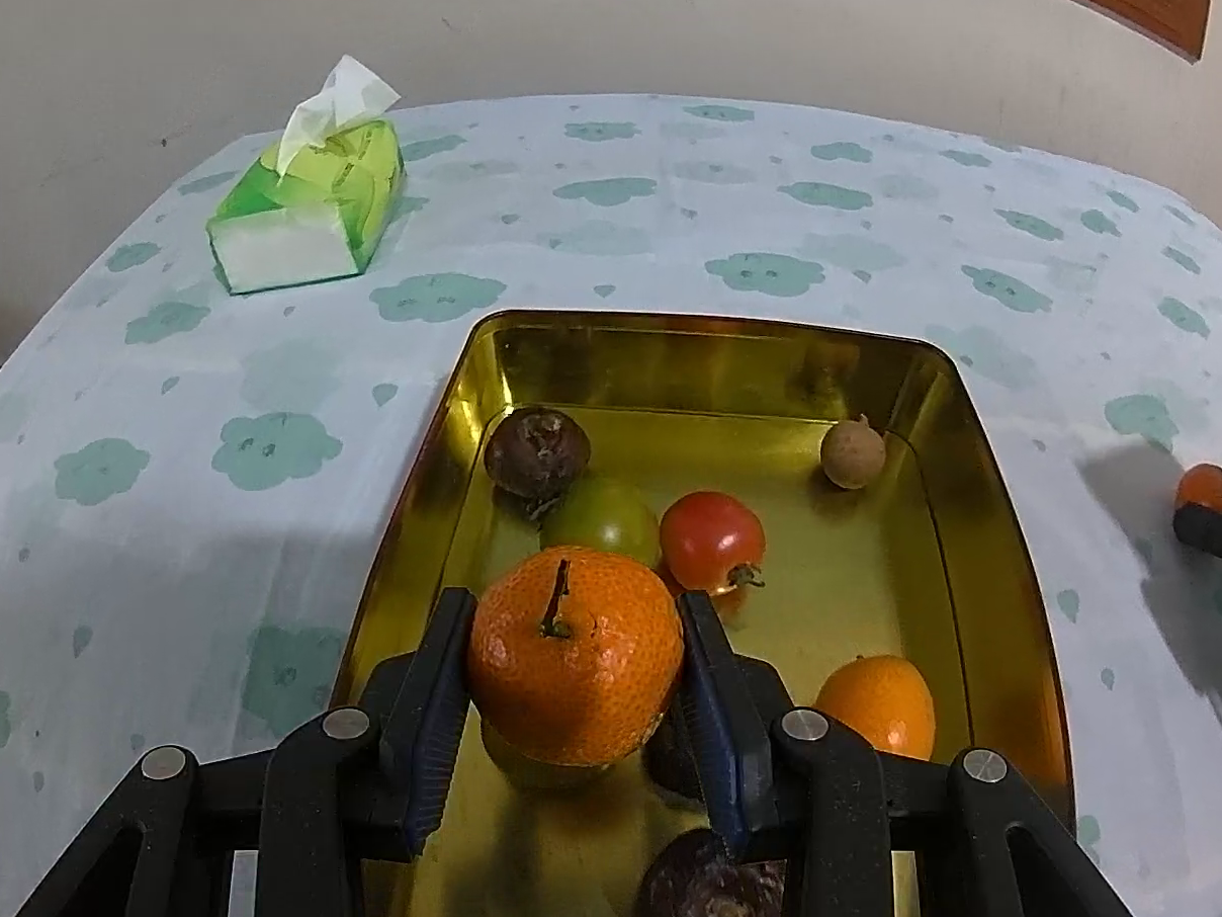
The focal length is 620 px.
Would a left-to-right scan of this photo reach the smaller orange located at [877, 704] before the green tissue pack? Answer: no
In a top-to-bottom list of what's in the photo, would the smaller orange located at [877, 704] be placed after the green fruit located at [604, 518]? Answer: yes
Suppose you skip the green fruit located at [604, 518] except when it is farther from the camera than the stemmed mandarin located at [574, 658]. Do you skip the green fruit located at [604, 518]? Answer: no
In a swap of the green tissue pack and the smaller orange located at [877, 704], is the smaller orange located at [877, 704]'s trip across the image toward the left or right? Answer: left
